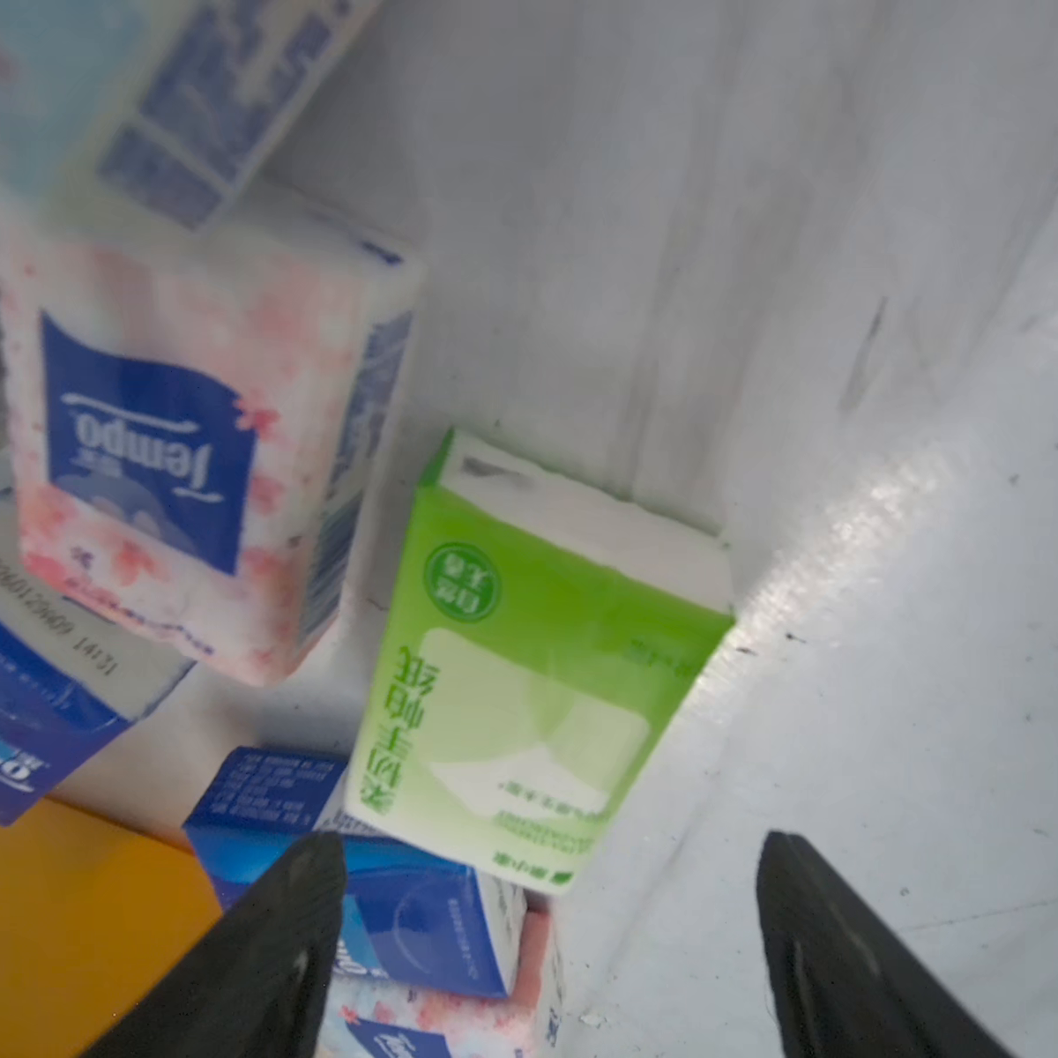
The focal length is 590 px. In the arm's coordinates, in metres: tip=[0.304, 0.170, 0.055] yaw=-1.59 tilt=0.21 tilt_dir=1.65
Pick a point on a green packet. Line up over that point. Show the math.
Green packet: at (532, 659)
Going straight down, the gripper lands at: (570, 807)
Error right in the image ≈ -0.007 m
Error up in the image ≈ 0.030 m
Image right, in the arm's axes = (cos(yaw), sin(yaw)) = (cos(-1.59), sin(-1.59)) = (-0.019, -1.000)
Image up, in the arm's axes = (-sin(yaw), cos(yaw)) = (1.000, -0.019)
Move = error right × image right + error up × image up = -0.007 × (-0.019, -1.000) + 0.030 × (1.000, -0.019) = (0.030, 0.006) m
Goal = tip + move = (0.304, 0.170) + (0.030, 0.006) = (0.334, 0.176) m
Length of the move = √(0.030² + 0.006²) = 0.031 m
Lined up to begin with (within 0.02 m)? 0.031 ≥ 0.02, so no
